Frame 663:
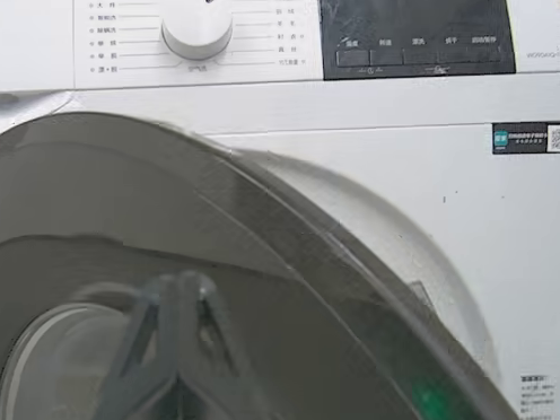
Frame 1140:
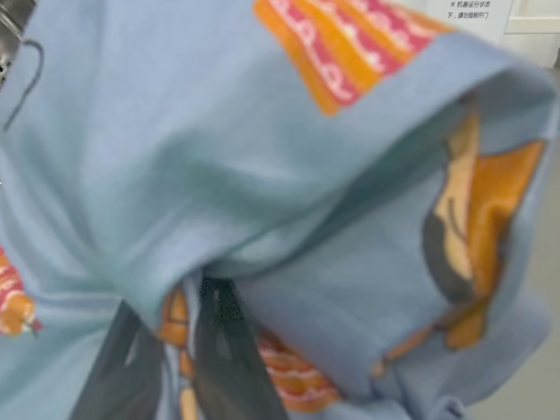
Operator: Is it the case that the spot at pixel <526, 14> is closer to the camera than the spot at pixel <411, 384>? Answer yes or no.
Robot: No
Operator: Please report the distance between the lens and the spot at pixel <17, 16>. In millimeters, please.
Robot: 556 millimeters
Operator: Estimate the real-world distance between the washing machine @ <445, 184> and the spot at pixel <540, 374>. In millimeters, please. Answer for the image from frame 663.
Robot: 171 millimeters
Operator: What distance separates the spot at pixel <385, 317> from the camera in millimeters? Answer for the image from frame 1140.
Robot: 79 millimeters
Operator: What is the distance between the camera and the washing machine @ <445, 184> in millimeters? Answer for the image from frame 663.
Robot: 465 millimeters
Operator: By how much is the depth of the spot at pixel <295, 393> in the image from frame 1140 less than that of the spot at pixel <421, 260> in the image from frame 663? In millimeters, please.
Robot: 383 millimeters
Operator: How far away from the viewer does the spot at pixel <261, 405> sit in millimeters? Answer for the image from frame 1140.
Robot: 70 millimeters
